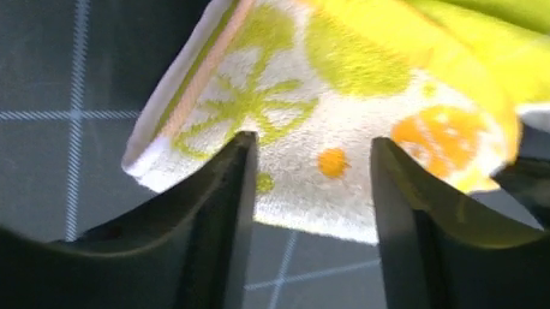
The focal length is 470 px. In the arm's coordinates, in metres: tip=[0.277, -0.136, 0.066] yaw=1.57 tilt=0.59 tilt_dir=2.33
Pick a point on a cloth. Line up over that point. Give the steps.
Cloth: at (428, 3)
Where the gripper would land: (294, 121)
Offset right in the image ~ 0.059 m
Offset up in the image ~ 0.031 m
Image right, in the arm's axes = (cos(yaw), sin(yaw)) = (cos(1.57), sin(1.57)) = (0.001, 1.000)
Image up, in the arm's axes = (-sin(yaw), cos(yaw)) = (-1.000, 0.001)
Move = offset right * image right + offset up * image up = 0.059 * (0.001, 1.000) + 0.031 * (-1.000, 0.001) = (-0.031, 0.059) m
New position = tip + move = (0.277, -0.136) + (-0.031, 0.059) = (0.246, -0.077) m
Length of the move = sqrt((-0.031)**2 + 0.059**2) = 0.067 m
Lined up already (within 0.02 m)? 0.067 >= 0.02, so no
